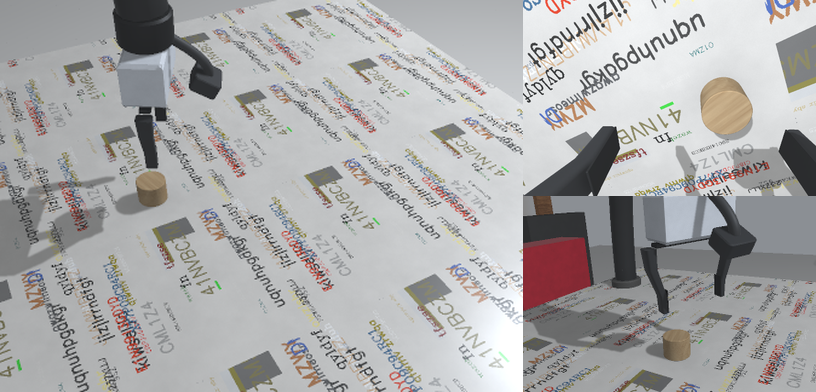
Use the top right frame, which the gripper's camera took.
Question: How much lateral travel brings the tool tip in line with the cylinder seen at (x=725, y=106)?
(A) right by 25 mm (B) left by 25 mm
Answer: A

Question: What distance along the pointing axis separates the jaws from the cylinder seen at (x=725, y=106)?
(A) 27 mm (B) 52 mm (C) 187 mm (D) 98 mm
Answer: B

